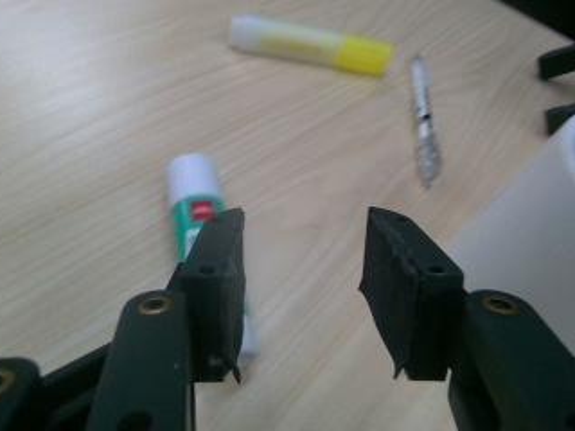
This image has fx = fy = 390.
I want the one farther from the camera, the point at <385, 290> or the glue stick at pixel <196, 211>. the glue stick at pixel <196, 211>
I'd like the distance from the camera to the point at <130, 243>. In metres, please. approximately 0.180 metres
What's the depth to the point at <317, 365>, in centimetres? approximately 16.9 centimetres
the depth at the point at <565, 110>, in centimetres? approximately 31.4 centimetres
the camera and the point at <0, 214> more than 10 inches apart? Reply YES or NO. NO
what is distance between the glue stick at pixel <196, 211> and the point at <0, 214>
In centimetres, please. approximately 9.3 centimetres
